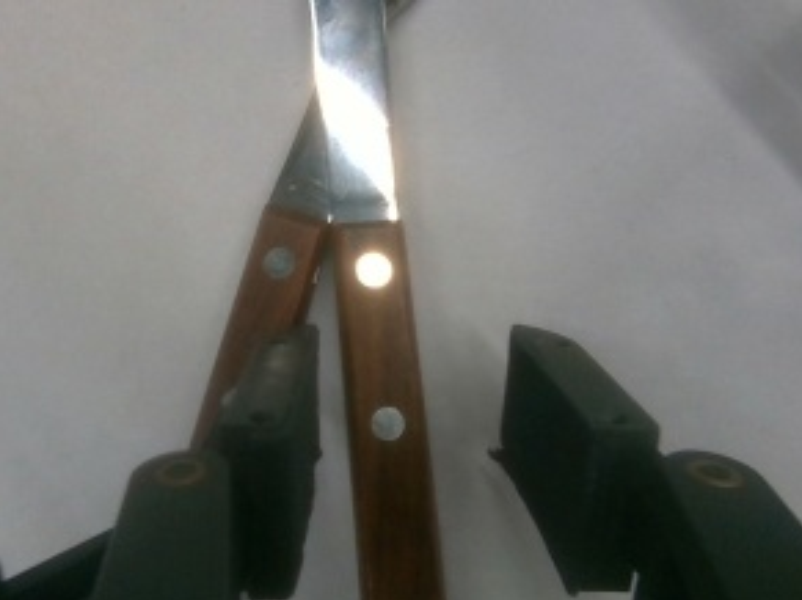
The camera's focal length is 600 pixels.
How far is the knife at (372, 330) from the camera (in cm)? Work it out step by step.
Actual size ≈ 1.3 cm
Edges: (343, 333), (411, 326)
Apparent size = √((411 − 343)² + (333 − 326)²) = 68 px
Depth = focal length × actual size ÷ apparent size = 600 × 1.3 ÷ 68 = 11.5 cm
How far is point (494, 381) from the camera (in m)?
0.120
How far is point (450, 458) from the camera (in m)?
0.119
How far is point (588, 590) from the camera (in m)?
0.074
